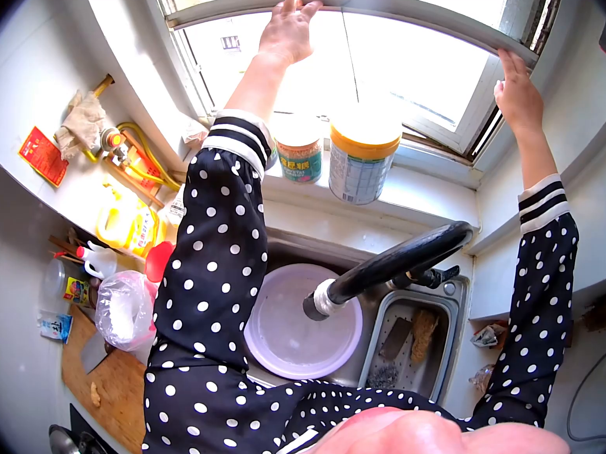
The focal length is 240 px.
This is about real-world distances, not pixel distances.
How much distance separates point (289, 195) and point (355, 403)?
1.572 feet

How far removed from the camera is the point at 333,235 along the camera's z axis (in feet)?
1.966

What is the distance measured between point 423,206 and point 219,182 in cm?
48.5

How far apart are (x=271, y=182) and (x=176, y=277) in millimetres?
442

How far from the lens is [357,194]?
1.578ft

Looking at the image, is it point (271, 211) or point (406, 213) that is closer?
point (406, 213)

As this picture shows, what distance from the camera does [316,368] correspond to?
1.911 ft

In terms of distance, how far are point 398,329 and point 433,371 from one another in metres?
0.170

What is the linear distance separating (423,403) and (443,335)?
0.427 metres

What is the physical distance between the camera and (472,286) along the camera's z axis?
505 millimetres

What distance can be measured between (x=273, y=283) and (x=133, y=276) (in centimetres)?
41.0

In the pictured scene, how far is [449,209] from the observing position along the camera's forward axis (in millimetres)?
517

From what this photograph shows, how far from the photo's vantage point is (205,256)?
7.37 inches

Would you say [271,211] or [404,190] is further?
[271,211]

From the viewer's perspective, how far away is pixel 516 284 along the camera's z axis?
0.602 feet

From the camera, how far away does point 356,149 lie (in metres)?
0.366

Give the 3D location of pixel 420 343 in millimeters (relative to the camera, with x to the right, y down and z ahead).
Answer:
(316, 314, 536)

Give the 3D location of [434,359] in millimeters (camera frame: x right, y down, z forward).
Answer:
(359, 362, 510)

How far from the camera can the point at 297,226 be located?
0.613 meters

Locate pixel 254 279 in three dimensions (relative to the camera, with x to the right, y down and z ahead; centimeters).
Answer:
(-4.5, 4.8, 21.3)
